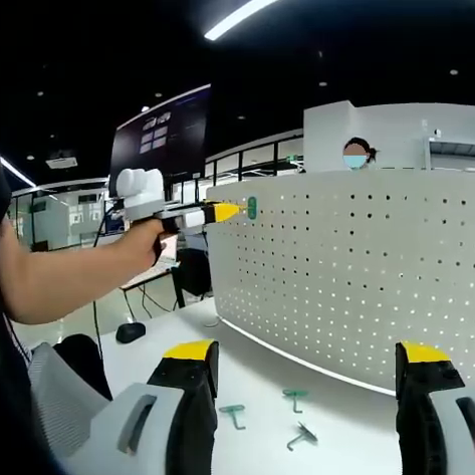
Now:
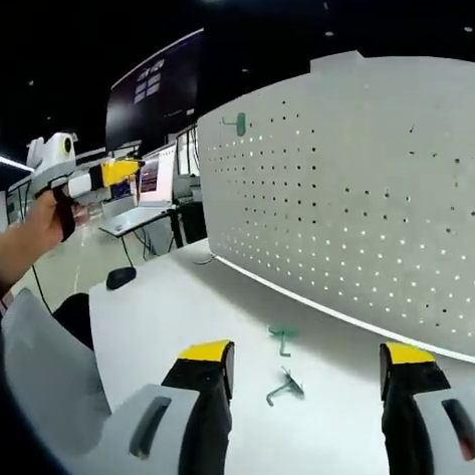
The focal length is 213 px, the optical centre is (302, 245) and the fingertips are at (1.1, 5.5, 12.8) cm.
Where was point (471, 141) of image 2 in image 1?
[453, 204]
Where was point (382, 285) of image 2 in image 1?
[381, 330]
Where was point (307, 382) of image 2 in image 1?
[320, 432]
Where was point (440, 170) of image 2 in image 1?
[428, 232]
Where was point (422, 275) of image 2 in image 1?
[416, 318]
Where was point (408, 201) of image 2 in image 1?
[400, 258]
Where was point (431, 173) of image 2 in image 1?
[420, 235]
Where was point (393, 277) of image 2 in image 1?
[390, 322]
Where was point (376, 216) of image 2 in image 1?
[373, 272]
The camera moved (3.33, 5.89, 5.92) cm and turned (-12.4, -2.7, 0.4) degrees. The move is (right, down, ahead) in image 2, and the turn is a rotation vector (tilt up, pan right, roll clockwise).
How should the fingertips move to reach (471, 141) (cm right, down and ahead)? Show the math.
Same point in image 1: (453, 204)
Lens distortion: too large to triangulate
Depth by eye ≈ 14.4 cm
Right of the camera ≈ 17.0 cm
Down from the camera ≈ -10.5 cm
From the fingertips = (right, down, depth) - fingertips = (17.0, -10.5, 14.4) - (1.1, 5.5, 12.8) = (15.9, -16.0, 1.6) cm
Between the fingers? no
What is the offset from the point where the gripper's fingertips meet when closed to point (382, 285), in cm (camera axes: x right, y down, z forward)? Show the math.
Same point in image 1: (381, 330)
Lens distortion: too large to triangulate
Depth by eye ≈ 26.6 cm
Right of the camera ≈ 10.6 cm
Down from the camera ≈ 5.4 cm
From the fingertips = (right, down, depth) - fingertips = (10.6, 5.4, 26.6) - (1.1, 5.5, 12.8) = (9.5, -0.1, 13.8) cm
Between the fingers? no
